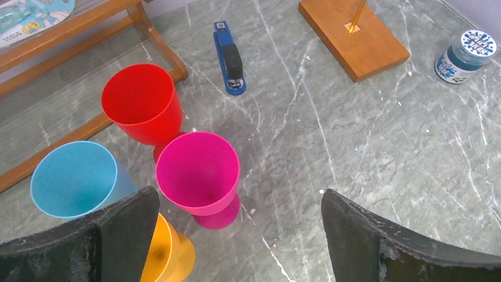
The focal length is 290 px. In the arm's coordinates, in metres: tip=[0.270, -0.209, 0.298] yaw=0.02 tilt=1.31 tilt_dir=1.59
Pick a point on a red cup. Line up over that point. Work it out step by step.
Red cup: pixel (141, 105)
Spot straight below the gripper: (243, 254)
Offset right in the image ≈ -0.140 m
Offset up in the image ≈ 0.175 m
Image right, in the arm's axes = (cos(yaw), sin(yaw)) = (cos(0.02), sin(0.02)) = (1.000, 0.020)
Image up, in the arm's axes = (-sin(yaw), cos(yaw)) = (-0.020, 1.000)
Move = offset right · image right + offset up · image up = -0.140 · (1.000, 0.020) + 0.175 · (-0.020, 1.000) = (-0.144, 0.172) m
Goal = tip + move = (0.270, -0.209) + (-0.144, 0.172) = (0.126, -0.037) m
Length of the move = √((-0.144)² + 0.172²) = 0.224 m
Lined up before the move (within 0.02 m)? 0.224 ≥ 0.02, so no
